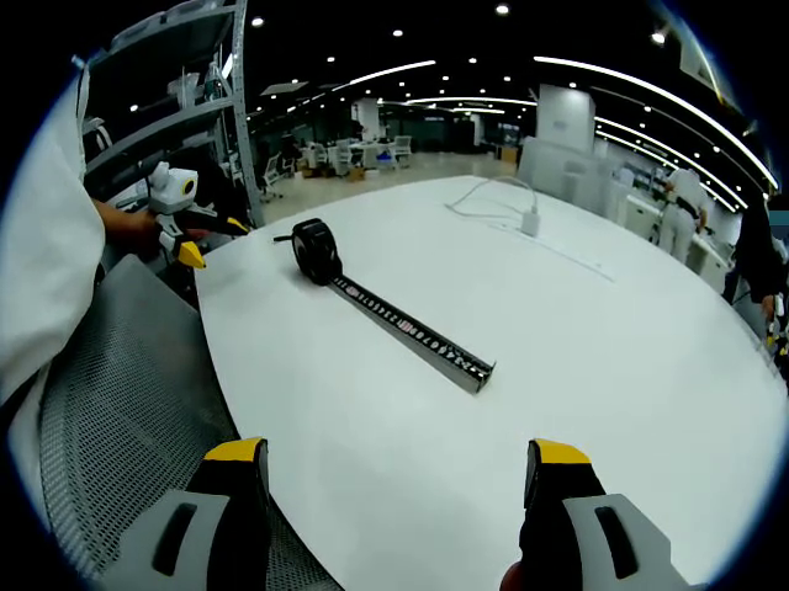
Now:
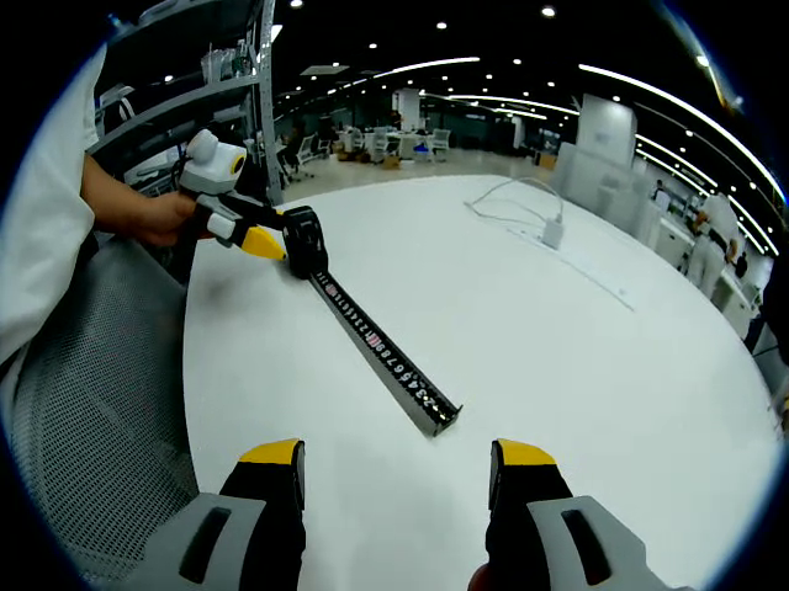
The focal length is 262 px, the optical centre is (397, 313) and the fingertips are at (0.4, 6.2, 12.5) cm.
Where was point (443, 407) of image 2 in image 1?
[479, 367]
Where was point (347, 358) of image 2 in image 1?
[383, 346]
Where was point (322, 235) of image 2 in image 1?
[335, 243]
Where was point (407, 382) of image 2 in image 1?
[445, 354]
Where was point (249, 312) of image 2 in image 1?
[274, 320]
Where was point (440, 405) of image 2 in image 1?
[477, 366]
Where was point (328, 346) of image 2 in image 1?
[364, 338]
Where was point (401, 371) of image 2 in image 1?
[437, 346]
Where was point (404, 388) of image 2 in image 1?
[445, 359]
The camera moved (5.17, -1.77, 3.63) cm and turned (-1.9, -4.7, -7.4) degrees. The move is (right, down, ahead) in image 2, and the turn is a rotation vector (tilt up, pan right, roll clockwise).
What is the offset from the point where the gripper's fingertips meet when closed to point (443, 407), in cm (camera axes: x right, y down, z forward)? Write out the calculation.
Same point in image 1: (479, 367)
Lens distortion: small
With the camera's turn undone = (479, 367) rotated by (1.9, 4.7, 7.4) degrees = (495, 371)
Disparity in x = 495 - 443 = 52 px
Pixels from centre = 495 - 397 = 98 px
Depth = (focal length · move right - pixels from centre · move ahead) / disparity = (262 · 5.17 - 98 · 3.63) / 52 = (1354.54 - 355.74) / 52 = 998.8 / 52 = 19.2 cm
Right of the camera ≈ 3.5 cm
Down from the camera ≈ 7.3 cm
Offset = (right, down, depth) - fingertips = (3.5, 7.3, 19.2) - (0.4, 6.2, 12.5) = (3.1, 1.1, 6.7) cm
Between the fingers? no
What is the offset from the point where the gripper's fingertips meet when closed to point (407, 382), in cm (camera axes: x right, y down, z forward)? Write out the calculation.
Same point in image 1: (445, 354)
Lens distortion: small
With the camera's turn undone = (445, 354) rotated by (1.9, 4.7, 7.4) degrees = (462, 353)
Disparity in x = 462 - 407 = 55 px
Pixels from centre = 462 - 397 = 65 px
Depth = (focal length · move right - pixels from centre · move ahead) / disparity = (262 · 5.17 - 65 · 3.63) / 55 = (1354.54 - 235.95) / 55 = 1118.59 / 55 = 20.3 cm
Right of the camera ≈ 0.8 cm
Down from the camera ≈ 5.5 cm
Offset = (right, down, depth) - fingertips = (0.8, 5.5, 20.3) - (0.4, 6.2, 12.5) = (0.4, -0.7, 7.8) cm
Between the fingers? no
